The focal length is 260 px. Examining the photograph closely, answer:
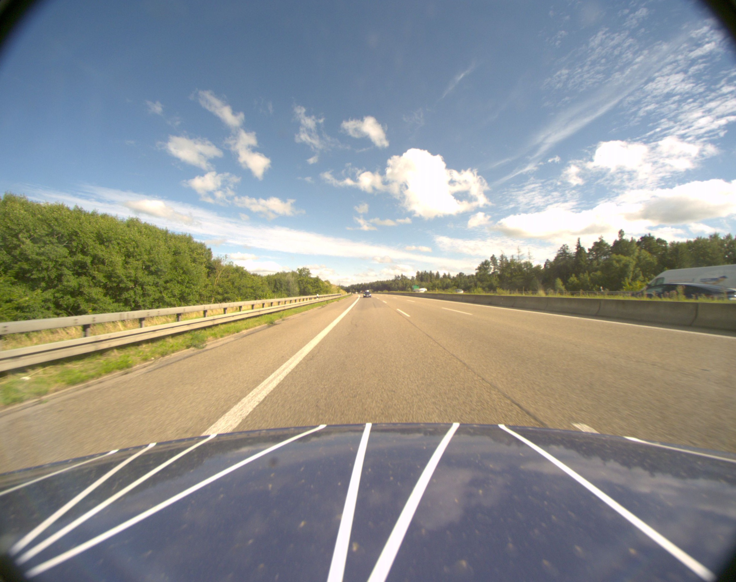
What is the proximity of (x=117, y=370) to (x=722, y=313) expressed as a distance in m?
16.2

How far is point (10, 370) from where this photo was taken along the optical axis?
4.07 metres

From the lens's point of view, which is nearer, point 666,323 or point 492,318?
point 666,323

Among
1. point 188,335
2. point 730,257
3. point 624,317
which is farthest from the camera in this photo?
point 730,257

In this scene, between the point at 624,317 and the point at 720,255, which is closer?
the point at 624,317

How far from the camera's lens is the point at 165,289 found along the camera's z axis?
23947 mm

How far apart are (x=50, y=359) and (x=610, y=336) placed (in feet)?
44.1

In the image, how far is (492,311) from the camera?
55.0 ft

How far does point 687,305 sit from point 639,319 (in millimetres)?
1548

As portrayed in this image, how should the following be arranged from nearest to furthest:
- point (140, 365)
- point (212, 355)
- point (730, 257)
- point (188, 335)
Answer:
point (140, 365) < point (212, 355) < point (188, 335) < point (730, 257)

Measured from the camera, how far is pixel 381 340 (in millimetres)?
8610

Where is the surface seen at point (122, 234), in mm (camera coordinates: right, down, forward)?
(-23596, -5622, 24737)

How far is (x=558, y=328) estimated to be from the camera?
975cm

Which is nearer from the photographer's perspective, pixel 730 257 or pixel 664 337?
pixel 664 337

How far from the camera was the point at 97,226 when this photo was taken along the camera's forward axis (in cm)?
2373

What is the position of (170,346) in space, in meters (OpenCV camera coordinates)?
(-5.73, 1.51, 7.46)

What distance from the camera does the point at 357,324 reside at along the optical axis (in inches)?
501

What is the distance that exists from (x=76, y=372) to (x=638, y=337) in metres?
14.1

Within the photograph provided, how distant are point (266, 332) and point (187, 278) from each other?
20910mm

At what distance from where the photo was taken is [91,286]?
808 inches

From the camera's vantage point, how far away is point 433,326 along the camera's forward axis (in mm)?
10924

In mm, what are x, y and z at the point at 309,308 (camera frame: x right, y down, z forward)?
(-5127, 1261, 22150)

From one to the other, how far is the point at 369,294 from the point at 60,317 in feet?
155
